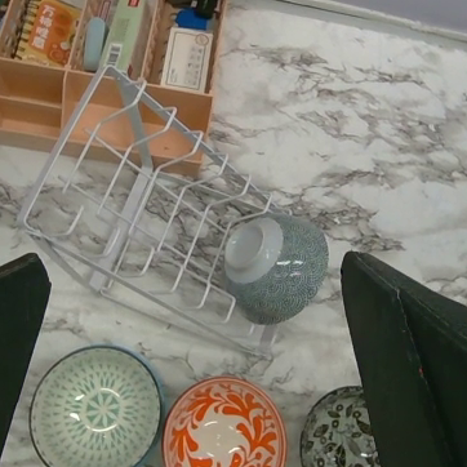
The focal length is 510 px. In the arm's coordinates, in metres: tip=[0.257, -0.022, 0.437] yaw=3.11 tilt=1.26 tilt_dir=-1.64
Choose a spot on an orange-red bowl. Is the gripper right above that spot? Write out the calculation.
Orange-red bowl: pixel (225, 441)
Spot straight below the gripper: (157, 364)
Gap right in the picture ≈ 0.068 m
Gap up in the picture ≈ -0.075 m
Picture right, in the arm's axes = (cos(yaw), sin(yaw)) = (cos(3.11), sin(3.11)) = (-1.000, 0.032)
Picture up, in the arm's axes = (-sin(yaw), cos(yaw)) = (-0.032, -1.000)
Move = gap right × picture right + gap up × picture up = 0.068 × (-1.000, 0.032) + (-0.075) × (-0.032, -1.000) = (-0.066, 0.077) m
New position = tip + move = (0.257, -0.022) + (-0.066, 0.077) = (0.191, 0.055) m
Length of the move = √((-0.066)² + 0.077²) = 0.101 m
Lined up (within 0.02 m)? 0.101 ≥ 0.02, so no
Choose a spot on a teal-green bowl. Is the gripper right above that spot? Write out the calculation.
Teal-green bowl: pixel (96, 413)
Spot straight below the gripper: (157, 364)
Gap right in the picture ≈ -0.059 m
Gap up in the picture ≈ -0.048 m
Picture right, in the arm's axes = (cos(yaw), sin(yaw)) = (cos(3.11), sin(3.11)) = (-1.000, 0.032)
Picture up, in the arm's axes = (-sin(yaw), cos(yaw)) = (-0.032, -1.000)
Move = gap right × picture right + gap up × picture up = -0.059 × (-1.000, 0.032) + (-0.048) × (-0.032, -1.000) = (0.061, 0.046) m
New position = tip + move = (0.257, -0.022) + (0.061, 0.046) = (0.318, 0.024) m
Length of the move = √(0.061² + 0.046²) = 0.076 m
Lined up (within 0.02 m)? 0.076 ≥ 0.02, so no
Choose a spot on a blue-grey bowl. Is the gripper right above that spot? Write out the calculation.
Blue-grey bowl: pixel (276, 267)
Spot straight below the gripper: (157, 364)
Gap right in the picture ≈ 0.101 m
Gap up in the picture ≈ 0.075 m
Picture right, in the arm's axes = (cos(yaw), sin(yaw)) = (cos(3.11), sin(3.11)) = (-1.000, 0.032)
Picture up, in the arm's axes = (-sin(yaw), cos(yaw)) = (-0.032, -1.000)
Move = gap right × picture right + gap up × picture up = 0.101 × (-1.000, 0.032) + 0.075 × (-0.032, -1.000) = (-0.103, -0.072) m
New position = tip + move = (0.257, -0.022) + (-0.103, -0.072) = (0.154, -0.094) m
Length of the move = √((-0.103)² + (-0.072)²) = 0.126 m
Lined up (within 0.02 m)? 0.126 ≥ 0.02, so no
